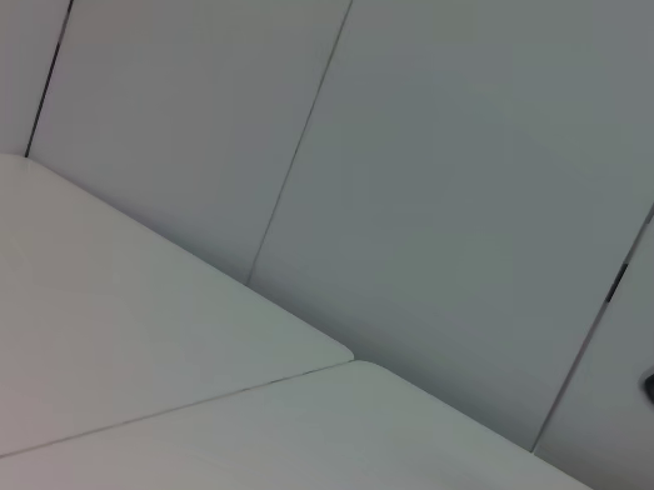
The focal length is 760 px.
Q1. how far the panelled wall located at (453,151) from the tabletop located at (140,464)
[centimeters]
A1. I'd say 49 cm.

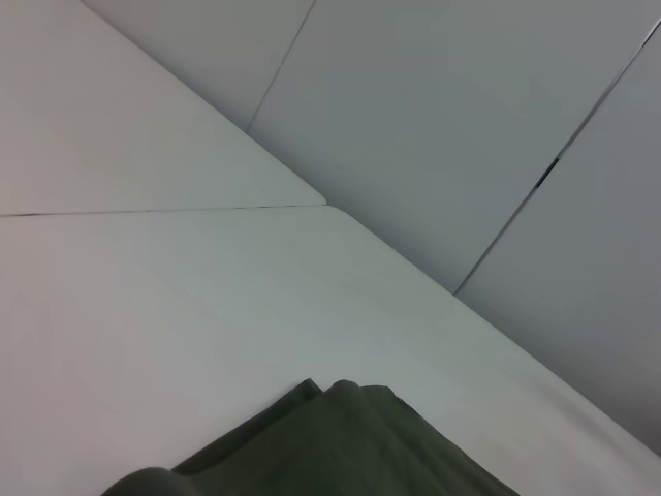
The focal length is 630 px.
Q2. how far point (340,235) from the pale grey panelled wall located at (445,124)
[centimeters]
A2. I'd say 21 cm.

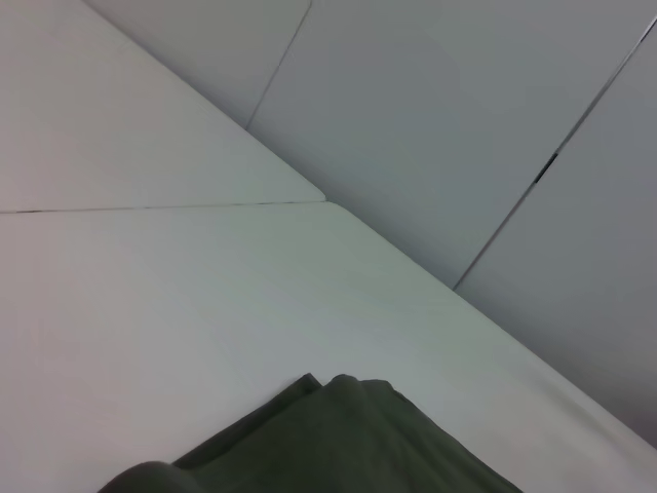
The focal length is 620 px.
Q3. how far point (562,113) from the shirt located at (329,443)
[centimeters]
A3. I'd say 58 cm.

